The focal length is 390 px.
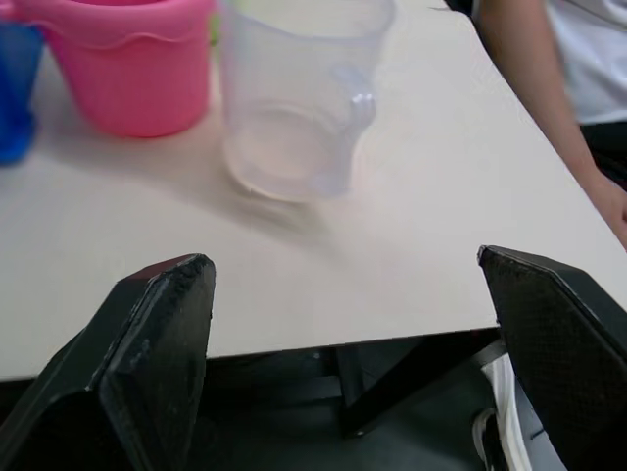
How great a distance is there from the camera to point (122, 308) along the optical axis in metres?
0.062

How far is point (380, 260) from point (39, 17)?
0.197 metres

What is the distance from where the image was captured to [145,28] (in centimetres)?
17.3

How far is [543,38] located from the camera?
1.743 feet

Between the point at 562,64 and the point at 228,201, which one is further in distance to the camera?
the point at 562,64

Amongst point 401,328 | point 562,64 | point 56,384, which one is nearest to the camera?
point 56,384

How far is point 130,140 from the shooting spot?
9.27 inches

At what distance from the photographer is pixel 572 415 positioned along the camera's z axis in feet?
0.215

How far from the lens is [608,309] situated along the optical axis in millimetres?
62

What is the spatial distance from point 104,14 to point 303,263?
146 mm

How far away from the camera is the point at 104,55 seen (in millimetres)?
181

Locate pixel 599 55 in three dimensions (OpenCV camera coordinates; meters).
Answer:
(0.425, -0.264, 0.565)

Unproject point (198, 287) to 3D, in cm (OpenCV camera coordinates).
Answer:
(-2.6, 1.2, 8.7)

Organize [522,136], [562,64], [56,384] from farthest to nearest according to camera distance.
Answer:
1. [562,64]
2. [522,136]
3. [56,384]

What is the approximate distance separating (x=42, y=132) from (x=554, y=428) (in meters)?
0.280

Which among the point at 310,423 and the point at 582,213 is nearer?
the point at 582,213

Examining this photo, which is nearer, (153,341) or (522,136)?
(153,341)

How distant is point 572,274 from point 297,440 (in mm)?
877

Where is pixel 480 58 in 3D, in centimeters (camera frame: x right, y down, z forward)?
(15.3, -16.1, 35.0)

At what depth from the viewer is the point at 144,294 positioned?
65 millimetres

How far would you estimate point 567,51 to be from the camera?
1.867 ft

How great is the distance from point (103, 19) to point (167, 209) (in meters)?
0.093

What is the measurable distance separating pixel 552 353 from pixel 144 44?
201 mm
